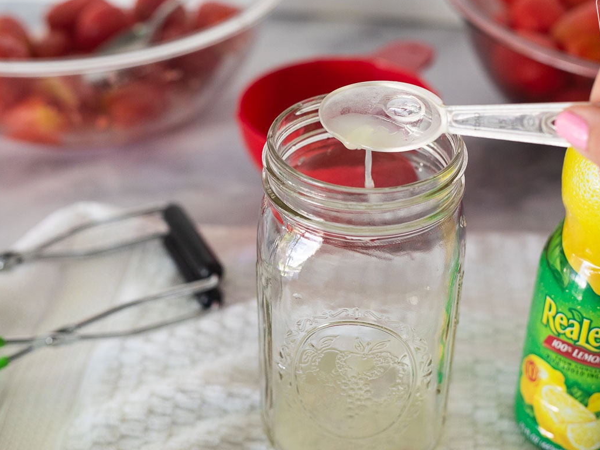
the depth at the clear plastic measuring spoon? (in inches) Round it.
About 17 inches.
How far is the clear plastic measuring spoon seen at (431, 117) to the mason jar rim seen at (352, 193)? (in inches) Round it.
Somewhere around 2 inches.
I need to know which is nearer the camera, the spot at pixel (263, 100) or the spoon handle seen at (545, 120).
The spoon handle seen at (545, 120), it seems.
